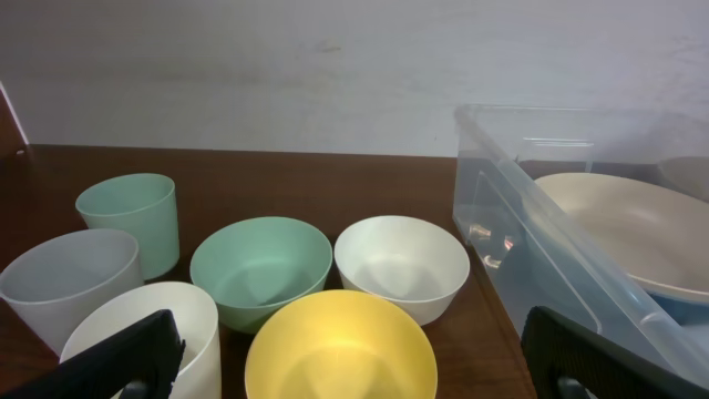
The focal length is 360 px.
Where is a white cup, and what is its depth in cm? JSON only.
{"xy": [78, 270], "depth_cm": 27.5}
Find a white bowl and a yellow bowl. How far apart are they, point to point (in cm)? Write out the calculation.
White bowl: pixel (402, 261), depth ≈ 37.8 cm
Yellow bowl: pixel (340, 348), depth ≈ 28.3 cm
Offset in the image plane ≈ 8.1 cm
Depth offset = 37.8 - 28.3 = 9.5 cm
Total distance = √(offset in the image plane² + depth offset²) = √(8.1² + 9.5²) = 12.5 cm
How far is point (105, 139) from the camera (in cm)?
61.2
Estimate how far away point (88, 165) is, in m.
0.552
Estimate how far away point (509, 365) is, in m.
0.282
